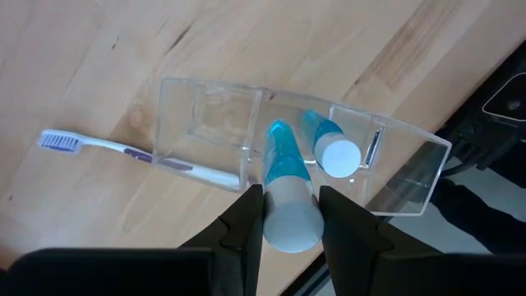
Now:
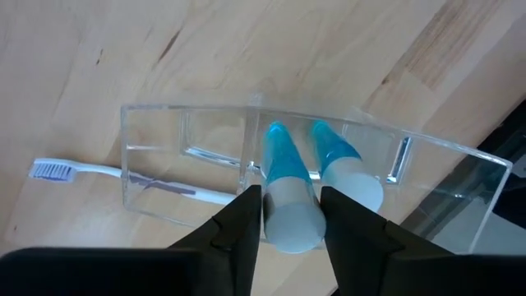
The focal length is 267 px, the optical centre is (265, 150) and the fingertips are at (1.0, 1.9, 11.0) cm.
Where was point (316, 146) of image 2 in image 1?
[305, 129]
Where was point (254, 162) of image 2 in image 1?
[251, 146]
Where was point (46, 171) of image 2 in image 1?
[54, 141]
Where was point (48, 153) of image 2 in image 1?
[56, 125]
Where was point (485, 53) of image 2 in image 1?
[432, 66]
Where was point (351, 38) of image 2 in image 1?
[331, 45]
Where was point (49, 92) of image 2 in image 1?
[64, 69]
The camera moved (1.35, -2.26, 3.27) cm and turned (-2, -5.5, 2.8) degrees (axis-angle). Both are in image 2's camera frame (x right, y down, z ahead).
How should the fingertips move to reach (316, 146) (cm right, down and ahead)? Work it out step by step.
Same point in image 1: (305, 129)
Lens distortion: small
Without the rotation = (305, 129) rotated by (2, 5.5, -2.8) degrees = (331, 116)
Shift in y = 116 - 146 = -30 px
Pixels from centre = 116 - 150 = -34 px
Depth = (focal length * move down - pixels from centre * move ahead) / shift = (267 * (-2.26) - (-34) * 3.27) / (-30) = (-603.42 - (-111.18)) / (-30) = -492.24 / (-30) = 16.4 cm
Right of the camera = (x - centre x) * depth / focal length = (316 - 265) * 16.4 / 267 = 3.1 cm
Down from the camera = (y - centre y) * depth / focal length = (146 - 150) * 16.4 / 267 = -0.2 cm
Offset = (right, down, depth) - fingertips = (3.1, -0.2, 16.4) - (1.0, 1.9, 11.0) = (2.1, -2.1, 5.4) cm
If I closed now, would that point be between the fingertips? no
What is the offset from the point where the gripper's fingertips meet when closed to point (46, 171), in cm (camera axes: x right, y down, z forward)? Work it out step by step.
Same point in image 1: (54, 141)
Lens distortion: small
Without the rotation = (54, 141) rotated by (2, 5.5, -2.8) degrees = (92, 142)
Shift in x = 92 - 46 = 46 px
Pixels from centre = 92 - 265 = -173 px
Depth = (focal length * move right - pixels from centre * move ahead) / shift = (267 * 1.35 - (-173) * 3.27) / 46 = (360.45 - (-565.71)) / 46 = 926.16 / 46 = 20.1 cm
Right of the camera ≈ -16.7 cm
Down from the camera ≈ 1.6 cm
Offset = (right, down, depth) - fingertips = (-16.7, 1.6, 20.1) - (1.0, 1.9, 11.0) = (-17.7, -0.3, 9.1) cm
If I closed now, would that point be between the fingertips? no
